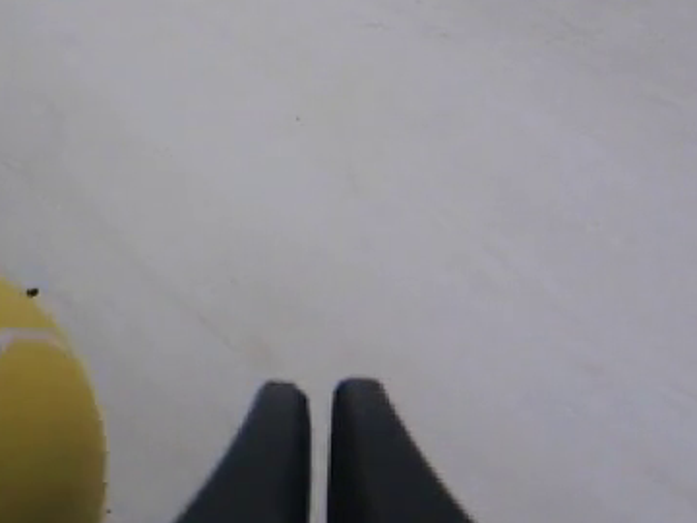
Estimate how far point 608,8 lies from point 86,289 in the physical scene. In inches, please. 7.2 in
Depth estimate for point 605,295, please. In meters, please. 0.253 m
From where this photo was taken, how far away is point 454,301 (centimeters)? 26.3 cm
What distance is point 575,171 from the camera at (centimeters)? 27.2 cm
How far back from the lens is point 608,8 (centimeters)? 29.5 cm
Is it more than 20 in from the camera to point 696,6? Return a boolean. false
